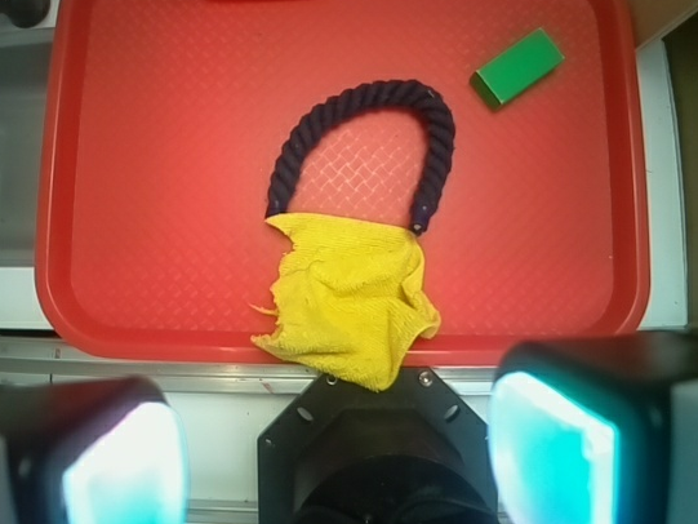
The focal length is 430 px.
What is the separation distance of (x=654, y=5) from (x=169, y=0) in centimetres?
34.3

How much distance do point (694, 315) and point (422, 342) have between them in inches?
8.40

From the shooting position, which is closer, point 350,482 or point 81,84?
point 350,482

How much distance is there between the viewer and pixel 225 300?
0.942ft

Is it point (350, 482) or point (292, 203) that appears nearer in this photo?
point (350, 482)

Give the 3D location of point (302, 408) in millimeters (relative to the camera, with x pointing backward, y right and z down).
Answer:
(-272, -30, 94)

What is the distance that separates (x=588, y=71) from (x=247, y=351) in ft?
1.03

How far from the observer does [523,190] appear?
297 mm

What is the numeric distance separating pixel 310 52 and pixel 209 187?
11.9 cm

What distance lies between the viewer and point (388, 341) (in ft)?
0.86

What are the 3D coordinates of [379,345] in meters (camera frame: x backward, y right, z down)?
(-0.261, 0.019, 0.051)

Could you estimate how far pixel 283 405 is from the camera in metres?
0.29

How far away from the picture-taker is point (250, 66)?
29.4 centimetres

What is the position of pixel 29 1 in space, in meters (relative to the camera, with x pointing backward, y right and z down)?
(-0.276, -0.233, -0.189)

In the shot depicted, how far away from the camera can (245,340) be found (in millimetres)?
282

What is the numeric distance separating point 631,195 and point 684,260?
0.254ft

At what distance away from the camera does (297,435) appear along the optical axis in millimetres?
268

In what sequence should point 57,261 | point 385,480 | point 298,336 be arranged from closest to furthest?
1. point 385,480
2. point 298,336
3. point 57,261

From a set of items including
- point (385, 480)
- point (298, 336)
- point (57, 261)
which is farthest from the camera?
point (57, 261)

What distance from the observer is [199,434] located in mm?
285

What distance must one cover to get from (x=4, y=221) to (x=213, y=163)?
6.30 inches

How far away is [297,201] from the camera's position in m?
0.29
